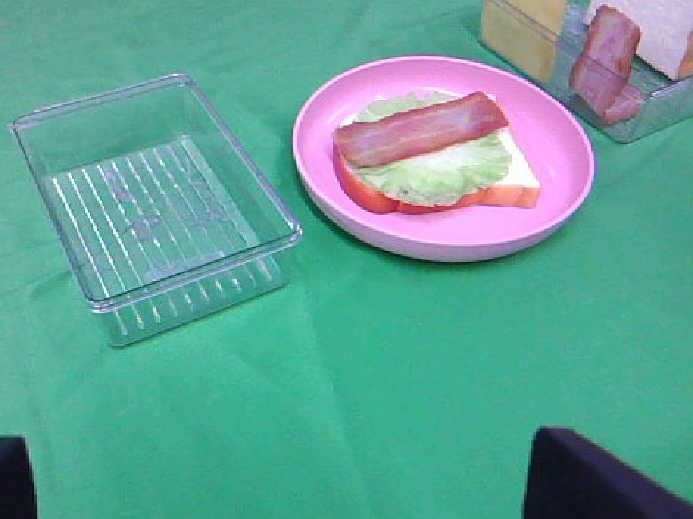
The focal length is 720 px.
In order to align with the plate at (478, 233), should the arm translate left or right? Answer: right
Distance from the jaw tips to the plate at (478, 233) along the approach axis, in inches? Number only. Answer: 14.8
